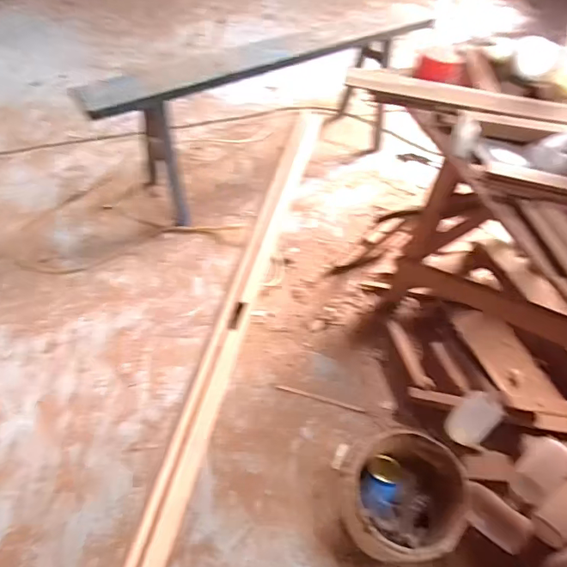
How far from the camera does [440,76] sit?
1.14 m

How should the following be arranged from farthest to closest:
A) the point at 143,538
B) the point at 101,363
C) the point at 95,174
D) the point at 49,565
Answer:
the point at 95,174 > the point at 101,363 > the point at 49,565 > the point at 143,538

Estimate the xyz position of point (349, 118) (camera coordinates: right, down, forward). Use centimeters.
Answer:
(29.3, -73.7, 215.7)

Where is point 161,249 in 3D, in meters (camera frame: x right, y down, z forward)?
(-0.425, -0.119, 1.692)

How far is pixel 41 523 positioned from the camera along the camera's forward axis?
3.884 feet

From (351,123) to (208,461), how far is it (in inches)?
61.29

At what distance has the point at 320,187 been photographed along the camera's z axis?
74.40 inches

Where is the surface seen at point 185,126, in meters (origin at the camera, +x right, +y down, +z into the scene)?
(-0.430, -0.685, 2.113)

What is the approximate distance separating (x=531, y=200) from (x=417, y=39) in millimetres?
1984

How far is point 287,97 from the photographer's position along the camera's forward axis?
220.8 centimetres

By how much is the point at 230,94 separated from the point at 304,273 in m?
1.07

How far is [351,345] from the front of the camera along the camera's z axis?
5.014 ft

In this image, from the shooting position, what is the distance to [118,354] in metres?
1.47

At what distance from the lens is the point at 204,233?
174.5 centimetres

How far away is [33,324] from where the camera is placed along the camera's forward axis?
59.90 inches

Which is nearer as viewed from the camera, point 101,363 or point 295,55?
point 101,363

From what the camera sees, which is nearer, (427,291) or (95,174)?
(427,291)

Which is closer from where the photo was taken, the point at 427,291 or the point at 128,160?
the point at 427,291

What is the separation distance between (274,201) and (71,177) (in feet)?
5.04

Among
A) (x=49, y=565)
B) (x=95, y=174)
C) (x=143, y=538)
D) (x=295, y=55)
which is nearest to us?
(x=143, y=538)

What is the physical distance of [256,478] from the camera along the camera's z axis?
50.13 inches

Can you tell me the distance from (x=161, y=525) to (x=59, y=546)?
988 millimetres

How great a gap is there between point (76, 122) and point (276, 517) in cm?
176.3
